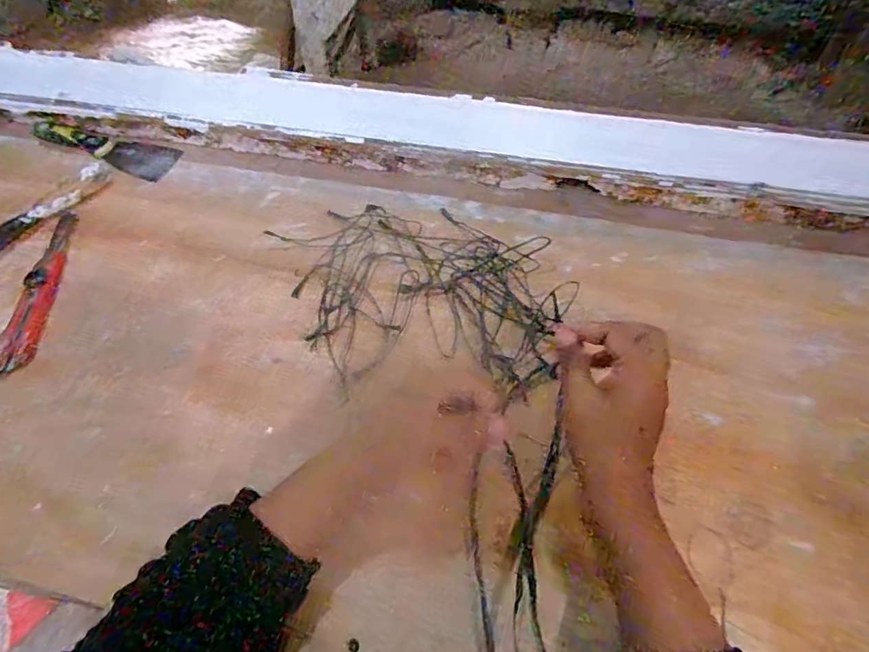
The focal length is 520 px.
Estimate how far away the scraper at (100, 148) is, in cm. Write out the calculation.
Opposite edges: (32, 131), (172, 167)
True span ≈ 18.0 cm
Span in pixels = √((172 − 32)² + (167 − 131)²) = 145 px
Distance = focal length × true span / span in pixels = 520 × 18.0 / 145 = 64.6 cm
